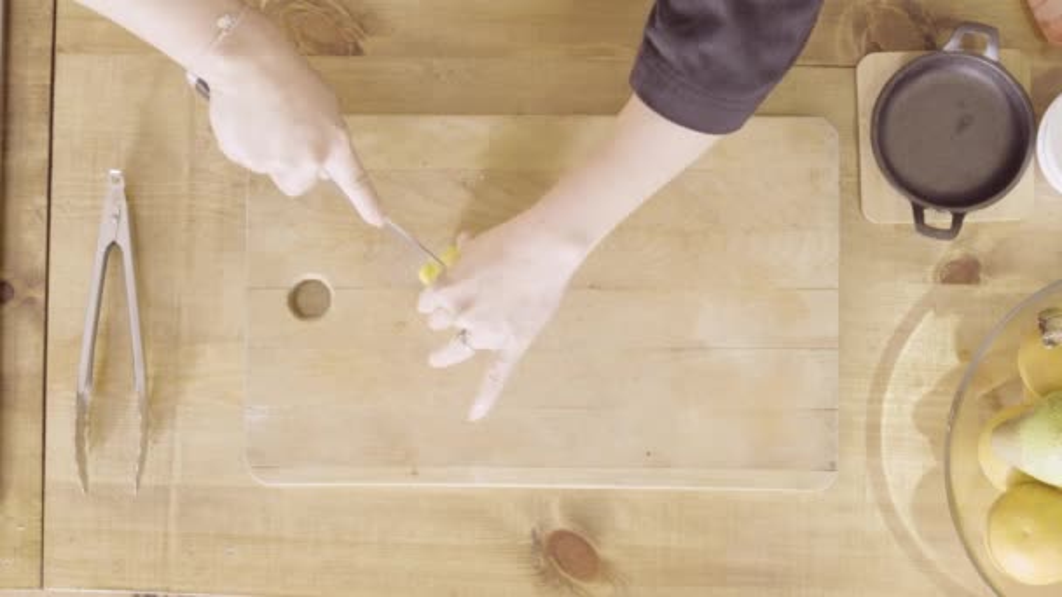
The longest visible dimension of the light wood cutting board at (613,348) is 488 millimeters.
From the viewpoint of this photo, the yellow fruit in bowl at (993,459) is 1118 millimeters away.
Lengthwise, the metal tongs at (91,323) comes in at around 272 millimeters.
The span of the light wood cutting board at (613,348) from edge to edge is 305 millimeters.
